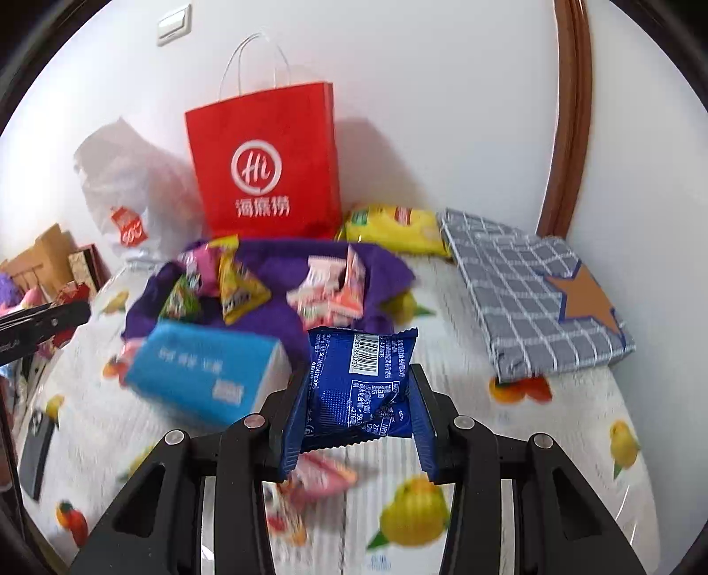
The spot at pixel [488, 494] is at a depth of 0.047 meters.
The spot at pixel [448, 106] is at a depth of 0.379 meters.
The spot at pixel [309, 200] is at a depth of 0.373 meters.
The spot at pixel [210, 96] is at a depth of 0.351 meters.
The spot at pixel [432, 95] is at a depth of 0.369 meters.
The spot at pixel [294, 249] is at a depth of 0.406 meters.
